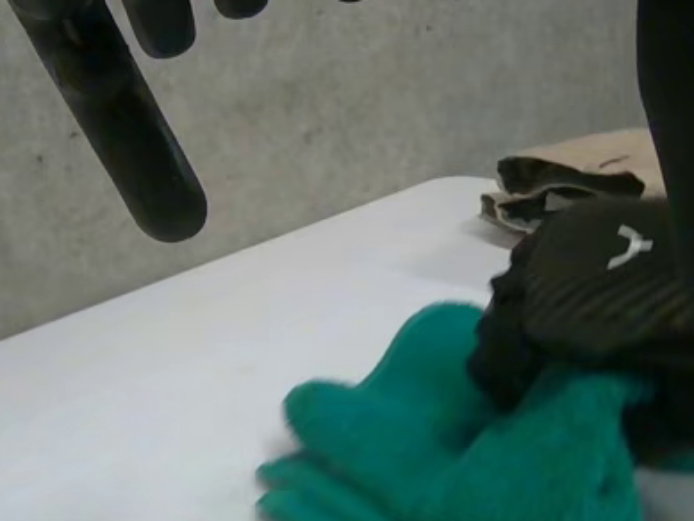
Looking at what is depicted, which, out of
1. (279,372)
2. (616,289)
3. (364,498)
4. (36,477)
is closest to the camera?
(616,289)

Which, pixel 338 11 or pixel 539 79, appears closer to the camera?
pixel 338 11

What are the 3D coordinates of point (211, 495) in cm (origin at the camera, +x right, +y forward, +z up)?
(-7.5, 39.4, -13.1)

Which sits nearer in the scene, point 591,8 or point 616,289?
point 616,289

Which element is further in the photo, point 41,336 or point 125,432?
point 41,336

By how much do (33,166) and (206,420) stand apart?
33.0cm

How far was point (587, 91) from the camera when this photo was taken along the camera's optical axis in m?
1.252

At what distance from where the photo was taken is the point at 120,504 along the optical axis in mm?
397

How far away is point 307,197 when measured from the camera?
0.871 metres

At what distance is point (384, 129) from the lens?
93.6 cm

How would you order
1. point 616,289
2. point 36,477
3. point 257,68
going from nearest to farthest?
point 616,289 < point 36,477 < point 257,68

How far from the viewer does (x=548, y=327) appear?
276mm

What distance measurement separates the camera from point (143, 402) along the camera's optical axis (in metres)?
0.503

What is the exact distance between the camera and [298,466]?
14.64 inches

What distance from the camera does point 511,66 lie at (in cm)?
109.0

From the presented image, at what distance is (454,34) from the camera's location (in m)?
0.993

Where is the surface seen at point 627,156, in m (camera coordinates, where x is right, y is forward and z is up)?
(0.245, 0.603, 0.091)

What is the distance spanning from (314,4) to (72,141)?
1.085ft

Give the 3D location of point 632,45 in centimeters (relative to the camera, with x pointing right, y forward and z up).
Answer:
(55.3, 132.9, 41.7)

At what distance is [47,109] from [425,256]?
1.259 feet

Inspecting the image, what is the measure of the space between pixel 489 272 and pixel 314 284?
16.6cm

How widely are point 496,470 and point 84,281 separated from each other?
53.1 centimetres

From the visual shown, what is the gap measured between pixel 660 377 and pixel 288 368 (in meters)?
0.307
